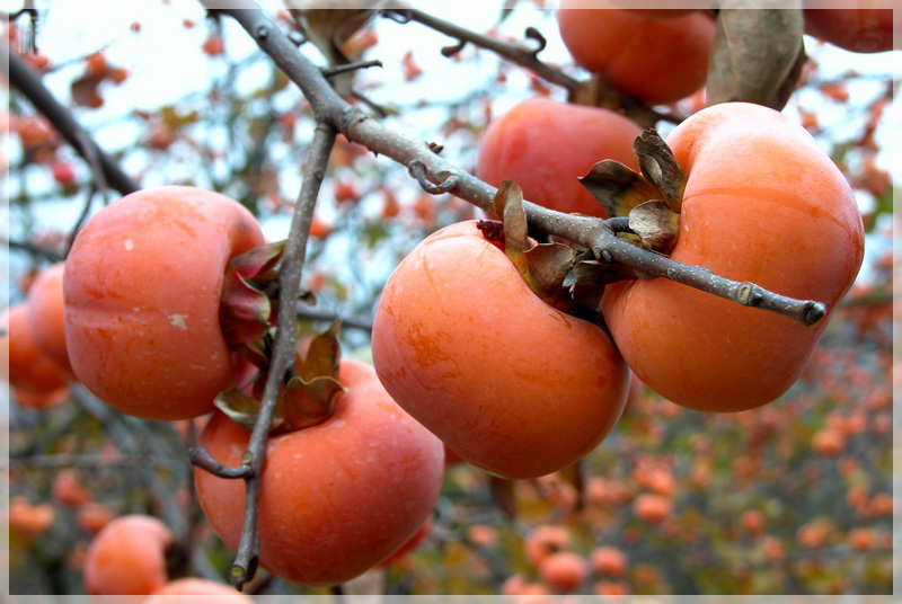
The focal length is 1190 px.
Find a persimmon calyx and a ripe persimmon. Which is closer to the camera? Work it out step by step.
Persimmon calyx: at (295, 391), depth: about 32.5 cm
Ripe persimmon: at (740, 240), depth: about 25.6 cm
Comparison: 25.6 < 32.5
Answer: ripe persimmon
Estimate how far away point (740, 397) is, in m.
0.27
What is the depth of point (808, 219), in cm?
25.6
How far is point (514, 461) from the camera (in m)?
0.29
